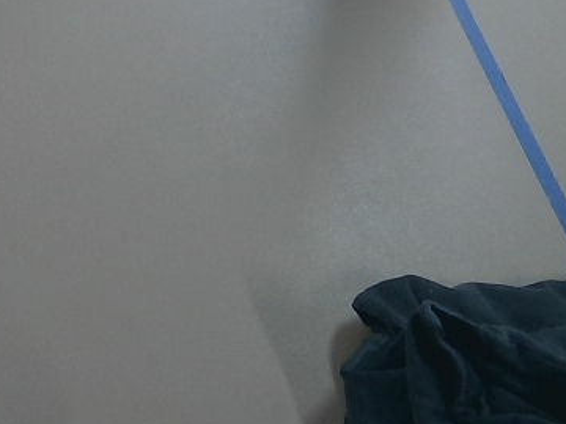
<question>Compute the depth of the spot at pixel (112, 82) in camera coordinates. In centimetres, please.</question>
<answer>About 38.3 centimetres</answer>
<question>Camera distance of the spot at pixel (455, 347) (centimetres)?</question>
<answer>About 28.9 centimetres</answer>
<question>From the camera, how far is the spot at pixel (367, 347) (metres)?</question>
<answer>About 0.311 metres</answer>
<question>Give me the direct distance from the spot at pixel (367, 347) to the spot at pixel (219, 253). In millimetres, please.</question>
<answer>About 84 millimetres</answer>
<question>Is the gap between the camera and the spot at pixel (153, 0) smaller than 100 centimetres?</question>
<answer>Yes</answer>
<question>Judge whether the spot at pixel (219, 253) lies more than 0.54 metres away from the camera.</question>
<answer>No</answer>
